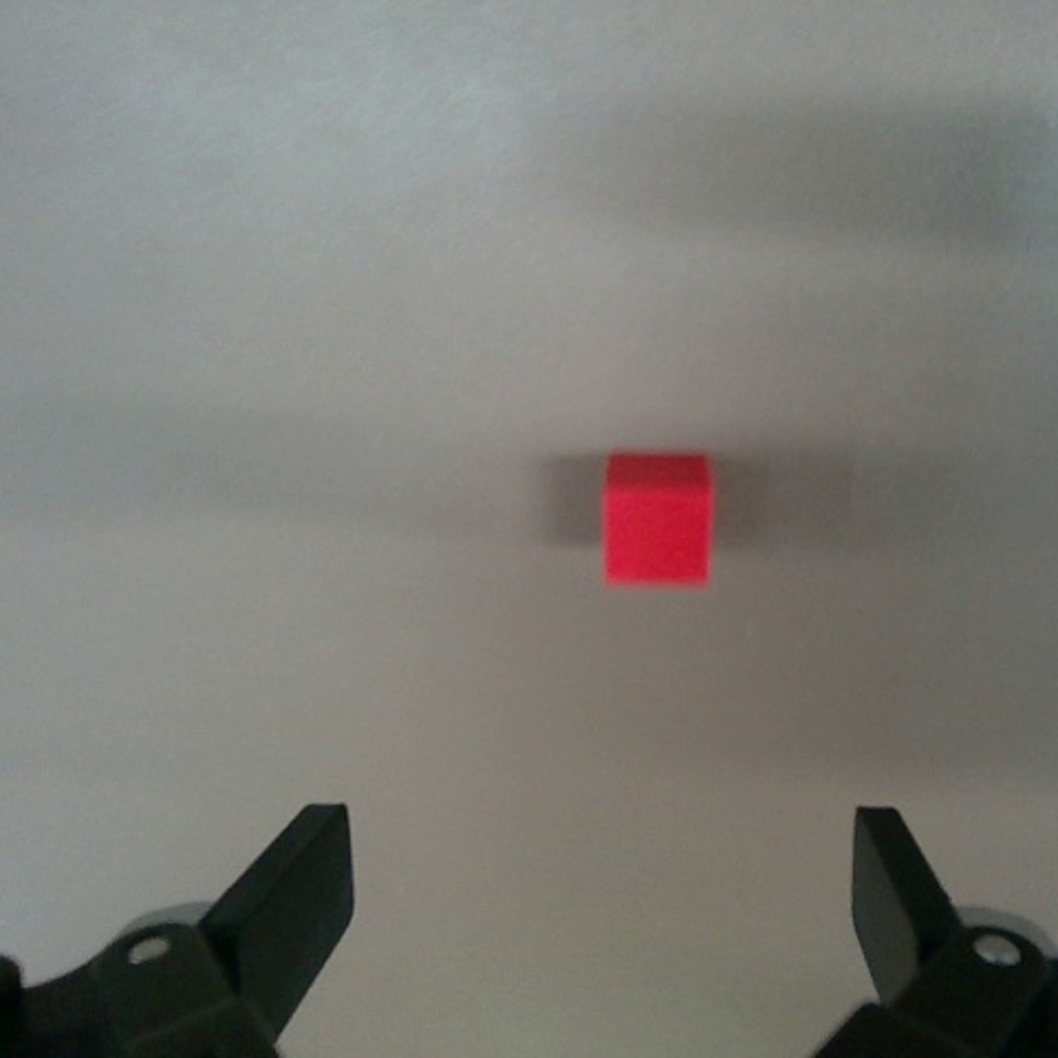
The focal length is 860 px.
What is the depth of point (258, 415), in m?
0.297
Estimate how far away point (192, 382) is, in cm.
29.2
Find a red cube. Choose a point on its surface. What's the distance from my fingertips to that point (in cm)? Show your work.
Where the fingertips would meet: at (603, 861), depth ~ 16.4 cm
Red cube: at (657, 508), depth ~ 27.6 cm
Ahead = object depth - fingertip depth = 27.6 - 16.4 = 11.2 cm
Right of the fingertips ~ 1.1 cm
Down from the fingertips ~ -7.2 cm
Total distance = sqrt(ahead**2 + right**2 + down**2) = sqrt(11.2**2 + 1.1**2 + (-7.2)**2) = 13.4 cm
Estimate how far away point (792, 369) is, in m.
0.289
